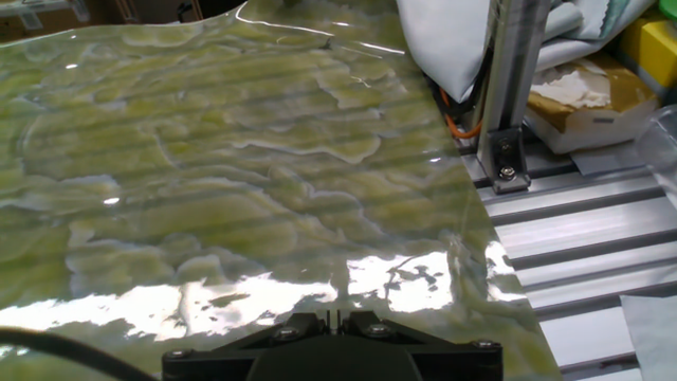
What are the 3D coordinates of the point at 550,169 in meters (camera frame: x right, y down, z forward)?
(0.176, -0.014, 0.404)

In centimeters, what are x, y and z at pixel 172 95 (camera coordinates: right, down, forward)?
(-18.1, -9.7, 51.3)

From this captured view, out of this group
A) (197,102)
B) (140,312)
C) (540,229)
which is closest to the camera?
(140,312)

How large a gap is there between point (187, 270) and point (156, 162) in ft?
0.430

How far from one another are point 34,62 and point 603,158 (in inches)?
24.69

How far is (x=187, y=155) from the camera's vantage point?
0.449 meters

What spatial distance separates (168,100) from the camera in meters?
0.508

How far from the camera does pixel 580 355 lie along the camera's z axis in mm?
301

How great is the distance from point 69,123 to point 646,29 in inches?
21.89

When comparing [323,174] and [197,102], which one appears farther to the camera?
[197,102]

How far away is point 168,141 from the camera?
464 millimetres

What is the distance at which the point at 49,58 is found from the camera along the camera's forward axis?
1.902ft

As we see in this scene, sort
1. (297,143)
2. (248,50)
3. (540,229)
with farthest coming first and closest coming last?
1. (248,50)
2. (297,143)
3. (540,229)

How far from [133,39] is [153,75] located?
93mm

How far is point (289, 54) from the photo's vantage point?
0.550m

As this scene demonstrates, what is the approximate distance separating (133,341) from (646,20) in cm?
49.2

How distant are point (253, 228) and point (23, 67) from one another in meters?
0.400

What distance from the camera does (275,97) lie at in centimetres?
49.7

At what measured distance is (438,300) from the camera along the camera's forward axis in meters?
0.331

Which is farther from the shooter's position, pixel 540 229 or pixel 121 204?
pixel 121 204

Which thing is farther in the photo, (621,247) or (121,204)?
(121,204)

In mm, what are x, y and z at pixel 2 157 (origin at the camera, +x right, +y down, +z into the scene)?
(-331, -29, 467)

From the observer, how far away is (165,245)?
381 millimetres
